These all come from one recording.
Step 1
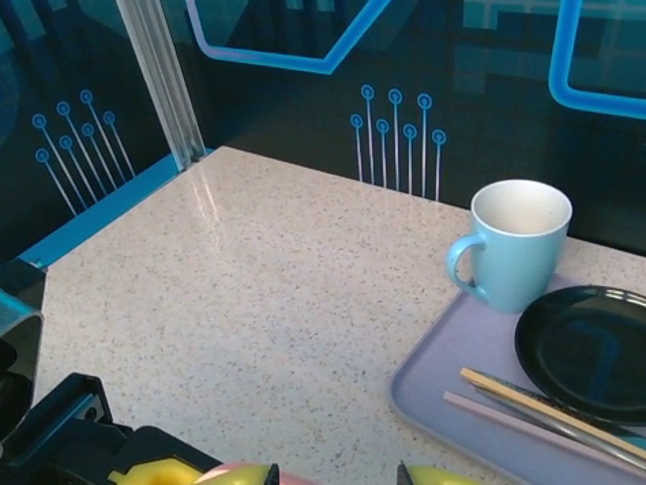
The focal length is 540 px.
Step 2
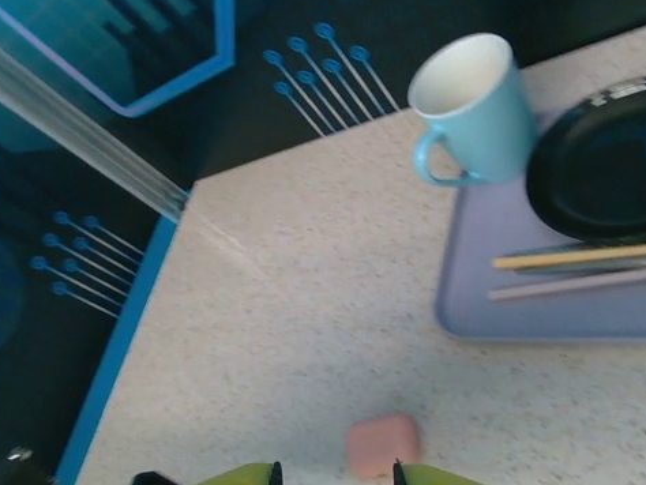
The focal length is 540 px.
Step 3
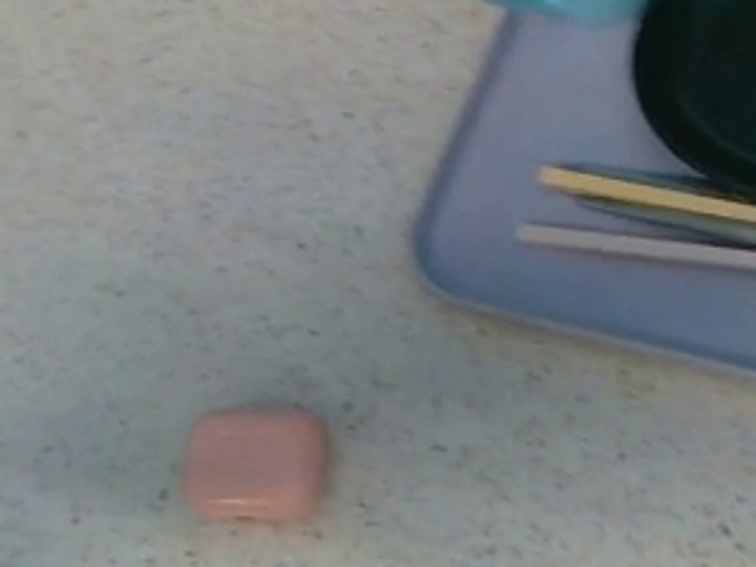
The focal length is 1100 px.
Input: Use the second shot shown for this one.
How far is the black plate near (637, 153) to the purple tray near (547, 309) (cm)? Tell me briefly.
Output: Around 13.5 centimetres, point to point.
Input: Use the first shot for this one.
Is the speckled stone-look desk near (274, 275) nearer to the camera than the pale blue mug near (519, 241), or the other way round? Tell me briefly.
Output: The pale blue mug, it seems.
